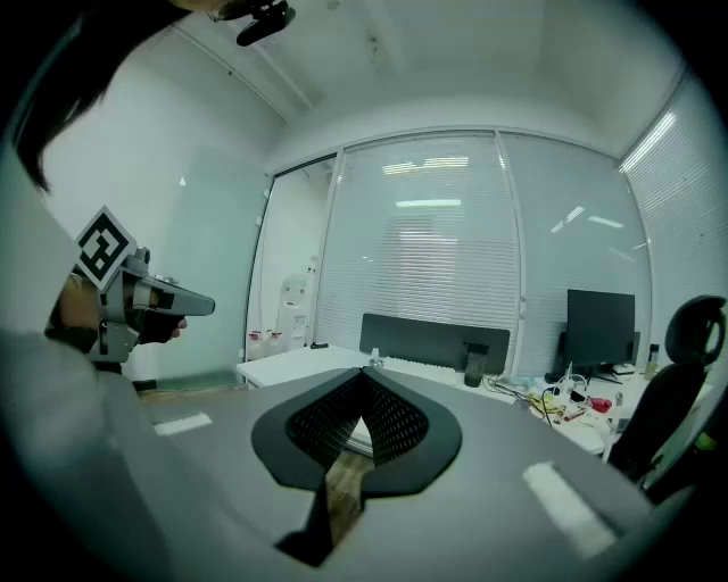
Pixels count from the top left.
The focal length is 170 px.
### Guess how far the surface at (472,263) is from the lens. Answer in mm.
802 millimeters

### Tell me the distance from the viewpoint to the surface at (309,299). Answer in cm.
218.5 centimeters

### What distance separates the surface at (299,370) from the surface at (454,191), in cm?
124.0 centimeters

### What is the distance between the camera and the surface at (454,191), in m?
0.877 meters

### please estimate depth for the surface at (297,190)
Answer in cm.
218.5 centimeters

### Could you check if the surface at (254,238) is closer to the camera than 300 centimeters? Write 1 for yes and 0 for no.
1

